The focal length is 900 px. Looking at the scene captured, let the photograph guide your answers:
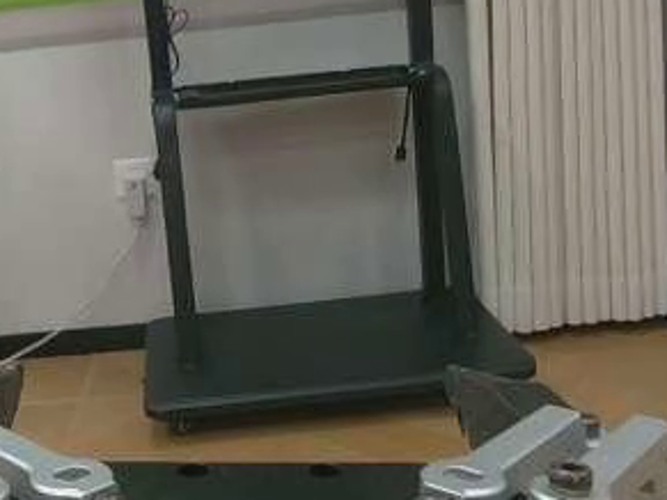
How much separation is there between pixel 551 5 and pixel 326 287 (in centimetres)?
75.2

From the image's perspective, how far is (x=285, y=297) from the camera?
2.028 metres

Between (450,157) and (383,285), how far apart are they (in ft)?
1.428

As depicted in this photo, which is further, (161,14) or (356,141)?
(356,141)

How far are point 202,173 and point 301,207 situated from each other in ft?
0.750

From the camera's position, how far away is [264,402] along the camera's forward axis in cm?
158.5

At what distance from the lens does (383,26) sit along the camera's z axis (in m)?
1.890

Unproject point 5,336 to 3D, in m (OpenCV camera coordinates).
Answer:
(-0.742, 0.198, 1.967)

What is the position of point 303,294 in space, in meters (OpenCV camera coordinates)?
(-0.073, 0.098, 2.033)

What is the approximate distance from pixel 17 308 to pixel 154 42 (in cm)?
70.0

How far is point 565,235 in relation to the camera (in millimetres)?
1916

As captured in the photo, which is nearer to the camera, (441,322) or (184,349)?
(184,349)

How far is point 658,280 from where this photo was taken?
1.964m

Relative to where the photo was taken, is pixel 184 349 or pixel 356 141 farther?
pixel 356 141

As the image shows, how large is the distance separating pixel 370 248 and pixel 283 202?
22.1 cm

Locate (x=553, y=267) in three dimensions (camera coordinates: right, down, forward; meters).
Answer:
(0.439, 0.031, 1.926)

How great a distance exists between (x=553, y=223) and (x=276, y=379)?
668mm

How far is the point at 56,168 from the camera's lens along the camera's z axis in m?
1.874

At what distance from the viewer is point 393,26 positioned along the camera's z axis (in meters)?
1.893

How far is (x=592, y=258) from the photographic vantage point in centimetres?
193.2

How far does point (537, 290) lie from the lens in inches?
75.90
